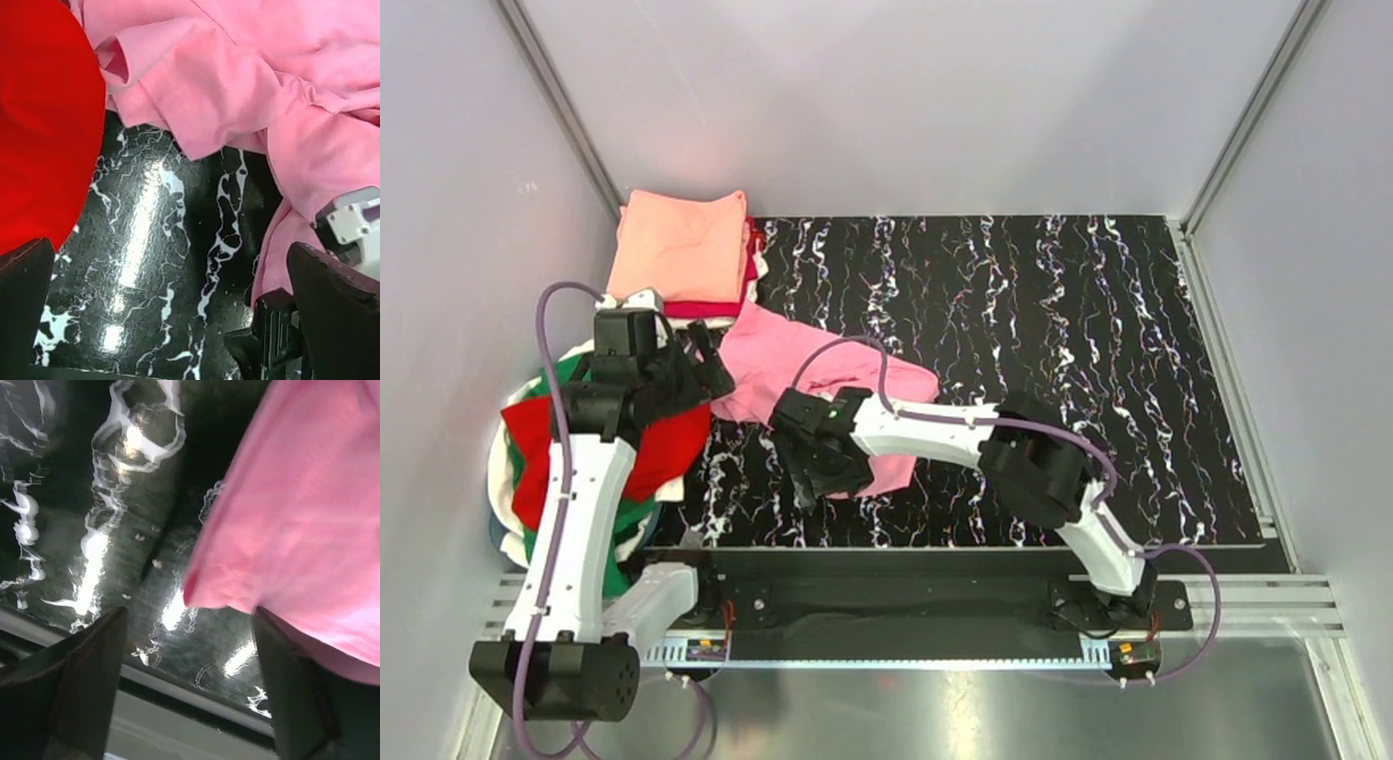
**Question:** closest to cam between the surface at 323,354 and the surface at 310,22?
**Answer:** surface at 323,354

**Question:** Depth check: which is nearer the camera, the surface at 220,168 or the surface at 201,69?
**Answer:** surface at 201,69

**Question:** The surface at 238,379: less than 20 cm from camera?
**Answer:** No

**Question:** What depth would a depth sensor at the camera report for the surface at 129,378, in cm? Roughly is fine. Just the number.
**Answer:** 36

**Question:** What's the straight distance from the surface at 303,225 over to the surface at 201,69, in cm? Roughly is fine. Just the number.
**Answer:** 16

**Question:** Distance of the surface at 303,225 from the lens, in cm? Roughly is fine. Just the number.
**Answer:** 37

